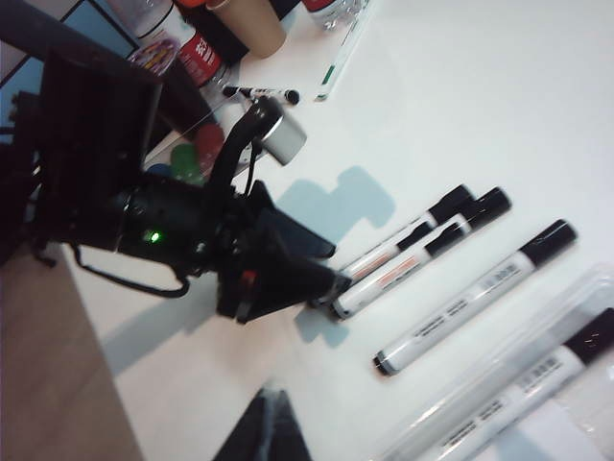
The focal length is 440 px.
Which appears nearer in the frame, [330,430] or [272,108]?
[272,108]

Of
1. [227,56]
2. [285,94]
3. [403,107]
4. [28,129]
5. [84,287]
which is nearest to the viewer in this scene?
[28,129]

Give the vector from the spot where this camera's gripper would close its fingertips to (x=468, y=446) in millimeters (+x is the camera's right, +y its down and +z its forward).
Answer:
(88, 73, 128)

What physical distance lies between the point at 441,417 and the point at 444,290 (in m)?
0.080

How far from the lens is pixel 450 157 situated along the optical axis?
1.146 ft

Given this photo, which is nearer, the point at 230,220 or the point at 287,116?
the point at 287,116

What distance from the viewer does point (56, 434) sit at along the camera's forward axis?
42.5 centimetres

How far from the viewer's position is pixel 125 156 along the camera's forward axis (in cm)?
24.8

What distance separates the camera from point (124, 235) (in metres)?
0.260

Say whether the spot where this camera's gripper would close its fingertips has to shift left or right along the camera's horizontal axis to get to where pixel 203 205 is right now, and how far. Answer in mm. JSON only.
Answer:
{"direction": "left", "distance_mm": 59}

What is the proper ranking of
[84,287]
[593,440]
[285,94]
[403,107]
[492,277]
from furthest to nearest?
[84,287] > [285,94] > [403,107] > [492,277] > [593,440]

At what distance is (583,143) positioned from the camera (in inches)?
11.62

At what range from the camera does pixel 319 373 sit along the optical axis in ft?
1.018

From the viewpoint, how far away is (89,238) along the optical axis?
10.04 inches

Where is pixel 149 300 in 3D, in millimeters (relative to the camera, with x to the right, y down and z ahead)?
(-172, 75, 462)

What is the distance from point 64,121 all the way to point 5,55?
7.135ft

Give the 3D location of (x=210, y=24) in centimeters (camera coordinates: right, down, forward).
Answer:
(-13.5, -27.1, 58.2)

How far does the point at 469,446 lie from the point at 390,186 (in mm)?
205

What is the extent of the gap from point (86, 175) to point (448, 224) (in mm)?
228

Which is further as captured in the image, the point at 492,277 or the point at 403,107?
the point at 403,107

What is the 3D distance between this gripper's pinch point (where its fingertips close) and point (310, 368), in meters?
0.230

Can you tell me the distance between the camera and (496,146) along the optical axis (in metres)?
0.331

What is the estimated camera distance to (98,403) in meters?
0.415

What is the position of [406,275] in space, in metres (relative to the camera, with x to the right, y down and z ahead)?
(0.067, 0.033, 0.312)

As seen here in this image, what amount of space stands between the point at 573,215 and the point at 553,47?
161 mm

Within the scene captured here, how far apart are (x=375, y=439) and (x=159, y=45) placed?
47.7cm

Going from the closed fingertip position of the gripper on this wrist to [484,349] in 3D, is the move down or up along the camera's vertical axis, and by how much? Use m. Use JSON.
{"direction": "down", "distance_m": 0.034}
